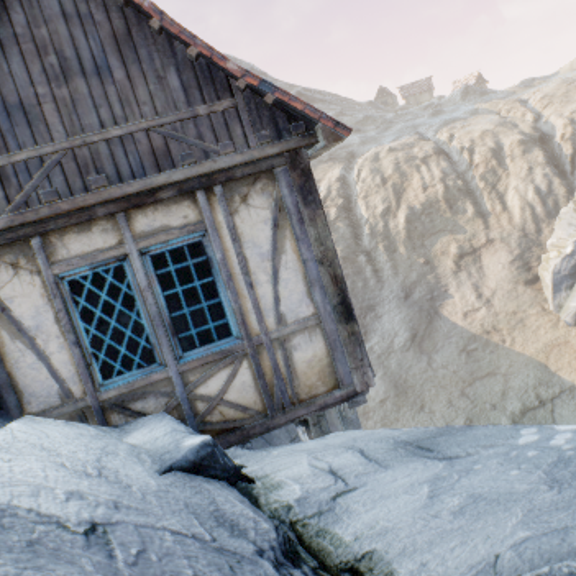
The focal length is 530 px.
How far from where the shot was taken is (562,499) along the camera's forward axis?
3319mm

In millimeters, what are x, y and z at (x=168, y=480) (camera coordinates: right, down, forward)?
(-852, 1394, 4229)

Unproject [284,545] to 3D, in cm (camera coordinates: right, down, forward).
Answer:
(1, 166, 366)

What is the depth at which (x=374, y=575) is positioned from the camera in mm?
3379

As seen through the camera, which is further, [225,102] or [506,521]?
[225,102]

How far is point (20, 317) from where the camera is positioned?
5946 millimetres

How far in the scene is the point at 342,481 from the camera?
178 inches

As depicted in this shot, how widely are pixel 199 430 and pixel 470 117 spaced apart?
53.9 meters

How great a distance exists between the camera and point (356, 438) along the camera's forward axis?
17.7 ft

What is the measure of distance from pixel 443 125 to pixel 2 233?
5352 centimetres

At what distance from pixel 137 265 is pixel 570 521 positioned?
467 centimetres

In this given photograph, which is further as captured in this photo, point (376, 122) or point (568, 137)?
point (376, 122)

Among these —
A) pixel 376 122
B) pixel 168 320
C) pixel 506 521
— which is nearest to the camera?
pixel 506 521

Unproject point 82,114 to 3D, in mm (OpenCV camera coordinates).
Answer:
(-2078, -1822, 5560)

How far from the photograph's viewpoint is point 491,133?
43.2 meters

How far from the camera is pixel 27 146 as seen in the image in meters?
5.55

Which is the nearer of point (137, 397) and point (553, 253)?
point (137, 397)

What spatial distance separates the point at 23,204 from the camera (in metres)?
5.63

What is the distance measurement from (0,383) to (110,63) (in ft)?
11.5

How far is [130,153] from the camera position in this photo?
5.66 meters

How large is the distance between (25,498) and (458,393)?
23245mm

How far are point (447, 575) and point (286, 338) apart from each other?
3.51 m

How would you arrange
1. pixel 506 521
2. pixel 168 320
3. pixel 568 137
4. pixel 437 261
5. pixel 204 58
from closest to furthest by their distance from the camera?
pixel 506 521
pixel 204 58
pixel 168 320
pixel 437 261
pixel 568 137
